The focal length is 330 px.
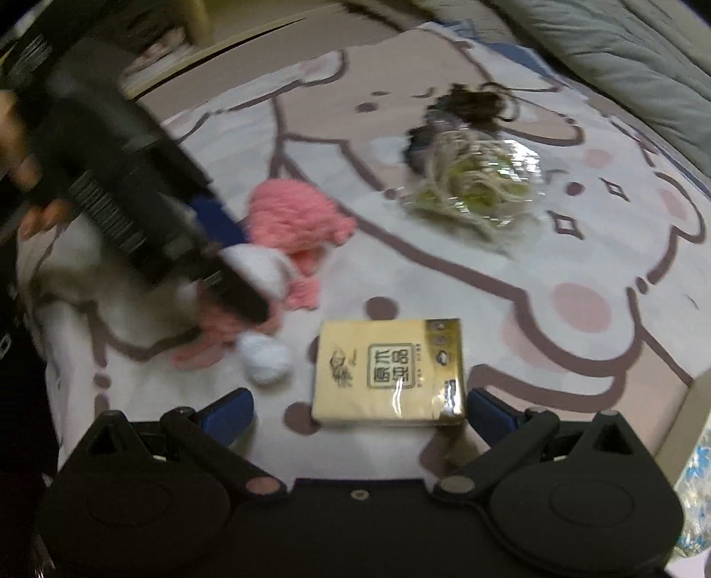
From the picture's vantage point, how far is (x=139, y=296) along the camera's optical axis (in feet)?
0.684

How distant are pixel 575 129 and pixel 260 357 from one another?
40.6cm

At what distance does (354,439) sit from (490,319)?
4.24 inches

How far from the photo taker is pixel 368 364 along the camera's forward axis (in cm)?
16.2

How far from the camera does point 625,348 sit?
175 millimetres

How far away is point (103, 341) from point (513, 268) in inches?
12.01

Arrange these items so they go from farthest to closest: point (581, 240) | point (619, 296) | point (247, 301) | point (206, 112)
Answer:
point (206, 112)
point (581, 240)
point (619, 296)
point (247, 301)

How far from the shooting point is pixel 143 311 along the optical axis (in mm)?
204

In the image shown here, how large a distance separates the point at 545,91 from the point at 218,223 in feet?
1.452

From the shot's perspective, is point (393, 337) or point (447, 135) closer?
point (393, 337)

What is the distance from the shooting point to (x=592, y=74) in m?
0.371

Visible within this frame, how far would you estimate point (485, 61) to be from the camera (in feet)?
1.194

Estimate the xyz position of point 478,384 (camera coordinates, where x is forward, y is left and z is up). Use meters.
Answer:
(0.176, -0.066, -0.042)

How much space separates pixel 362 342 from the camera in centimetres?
16.8

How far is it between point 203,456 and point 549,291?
21.7cm

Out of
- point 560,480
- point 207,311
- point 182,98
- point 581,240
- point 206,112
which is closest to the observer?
point 560,480

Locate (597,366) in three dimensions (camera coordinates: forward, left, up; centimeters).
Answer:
(17.1, -15.1, -3.7)

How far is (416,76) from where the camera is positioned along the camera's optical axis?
36.6 centimetres

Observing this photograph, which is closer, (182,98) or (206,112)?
(206,112)

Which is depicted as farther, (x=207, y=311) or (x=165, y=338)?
(x=165, y=338)

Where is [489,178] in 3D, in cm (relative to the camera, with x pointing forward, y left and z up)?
(19.3, -8.2, 8.5)

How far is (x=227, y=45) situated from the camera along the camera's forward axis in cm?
51.6

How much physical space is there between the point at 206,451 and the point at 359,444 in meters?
0.116
